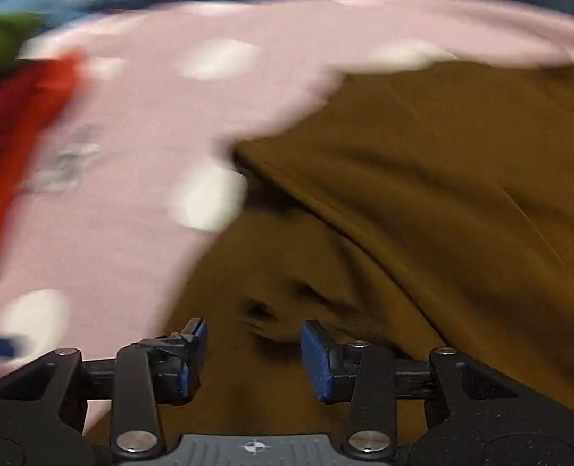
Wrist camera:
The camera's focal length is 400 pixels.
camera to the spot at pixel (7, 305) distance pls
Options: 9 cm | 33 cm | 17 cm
33 cm
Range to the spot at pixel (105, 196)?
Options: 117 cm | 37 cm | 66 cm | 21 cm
37 cm
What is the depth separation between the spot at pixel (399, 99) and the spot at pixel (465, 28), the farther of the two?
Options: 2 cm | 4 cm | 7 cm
7 cm
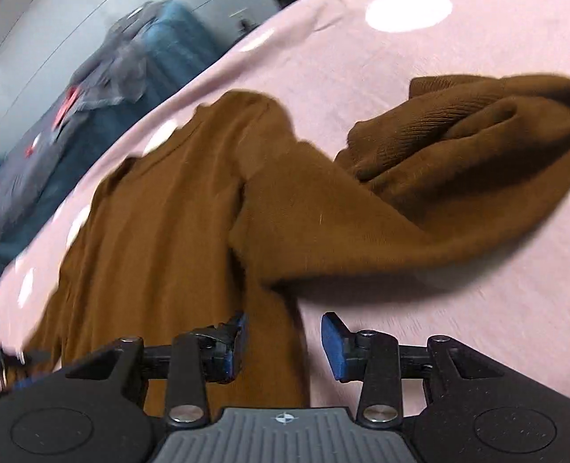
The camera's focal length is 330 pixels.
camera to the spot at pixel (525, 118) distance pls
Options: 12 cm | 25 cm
12 cm
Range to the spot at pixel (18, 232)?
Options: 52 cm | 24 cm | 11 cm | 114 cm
114 cm
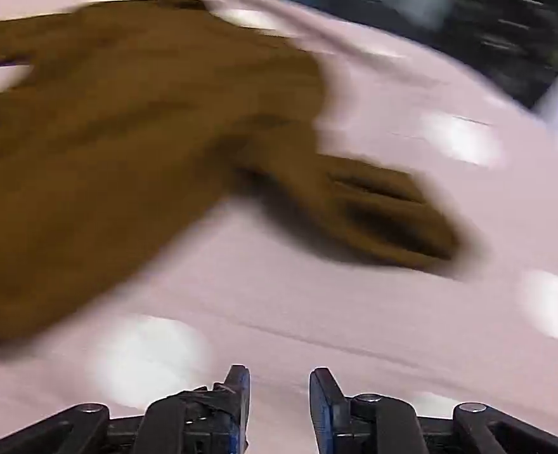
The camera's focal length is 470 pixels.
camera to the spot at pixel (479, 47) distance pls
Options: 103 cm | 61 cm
103 cm
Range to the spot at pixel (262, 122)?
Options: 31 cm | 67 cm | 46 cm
46 cm
